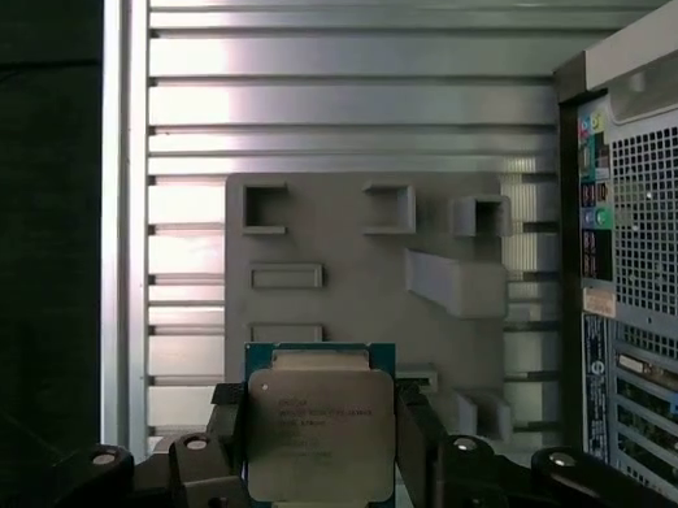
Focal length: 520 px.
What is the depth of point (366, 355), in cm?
16.1
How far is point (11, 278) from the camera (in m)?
1.253
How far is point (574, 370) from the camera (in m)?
0.395
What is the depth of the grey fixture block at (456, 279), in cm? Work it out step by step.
Actual size ≈ 3.0 cm
Opposite edges: (451, 315), (459, 260)
Apparent size = √((459 - 451)² + (315 - 260)²) = 56 px
Depth = focal length × actual size / apparent size = 520 × 3.0 / 56 = 27.9 cm
